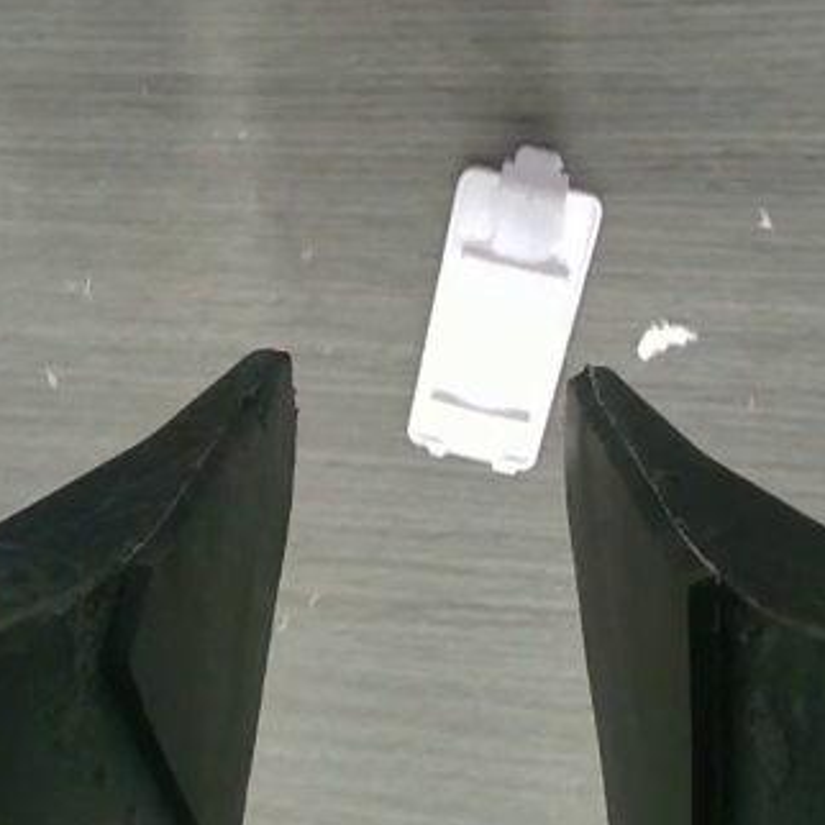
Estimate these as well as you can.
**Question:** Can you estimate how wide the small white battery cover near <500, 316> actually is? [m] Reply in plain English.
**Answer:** Side to side, the width of the small white battery cover near <500, 316> is about 0.024 m.

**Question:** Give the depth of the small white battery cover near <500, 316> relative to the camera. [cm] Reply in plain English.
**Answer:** Measured from the camera, the small white battery cover near <500, 316> is 19.1 cm away.

